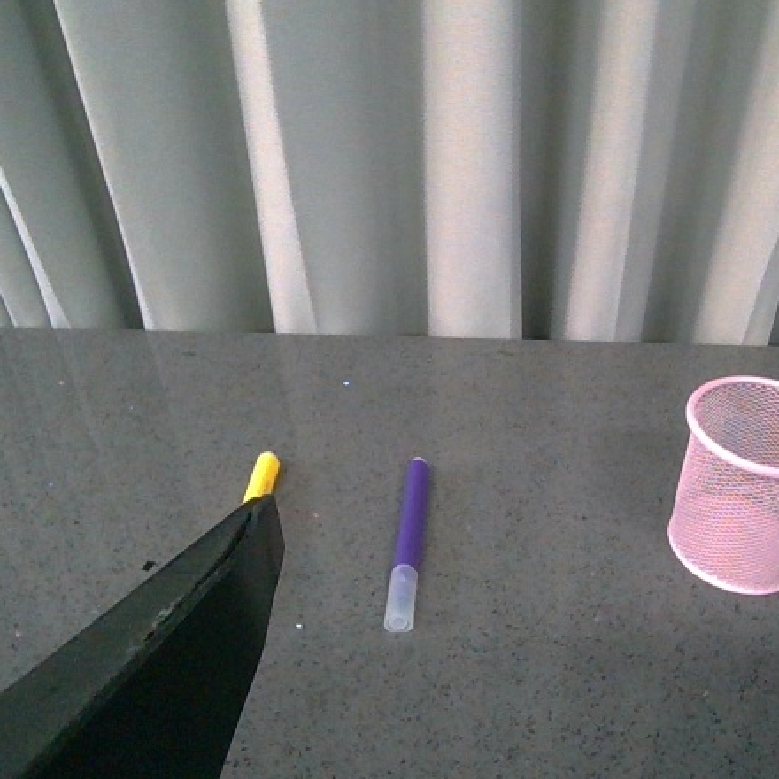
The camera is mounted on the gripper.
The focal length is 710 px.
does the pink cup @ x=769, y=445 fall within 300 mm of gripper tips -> nope
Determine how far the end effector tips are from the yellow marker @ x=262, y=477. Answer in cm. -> 40.4
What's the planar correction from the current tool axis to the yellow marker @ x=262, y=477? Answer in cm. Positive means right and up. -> [-16.0, -22.6]
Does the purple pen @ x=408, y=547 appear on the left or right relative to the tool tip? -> left
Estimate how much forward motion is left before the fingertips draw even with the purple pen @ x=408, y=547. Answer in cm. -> 23.6
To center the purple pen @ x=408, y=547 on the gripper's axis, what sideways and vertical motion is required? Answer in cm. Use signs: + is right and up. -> [-5.8, -23.3]
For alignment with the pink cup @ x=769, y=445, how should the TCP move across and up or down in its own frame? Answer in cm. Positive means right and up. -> [16.0, -18.4]
